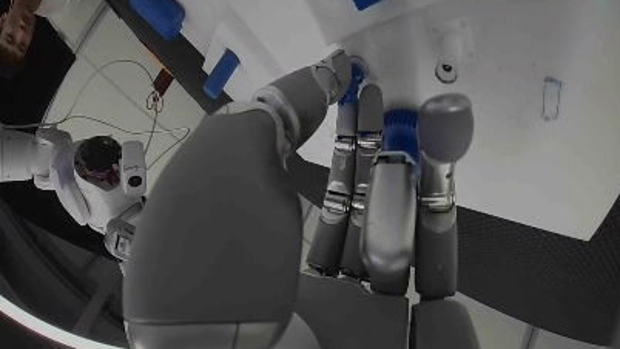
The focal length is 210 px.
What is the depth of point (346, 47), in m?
0.112
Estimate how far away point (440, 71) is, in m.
0.070
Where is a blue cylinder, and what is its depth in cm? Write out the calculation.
Location: (222, 71)
Opposite edges: (208, 93), (233, 55)
Apparent span = sqrt((233 - 208)^2 + (93 - 55)^2) = 45 px
True span ≈ 3.5 cm
Depth = focal length * true span / apparent span = 210 * 3.5 / 45 = 16.3 cm
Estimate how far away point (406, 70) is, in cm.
9.9
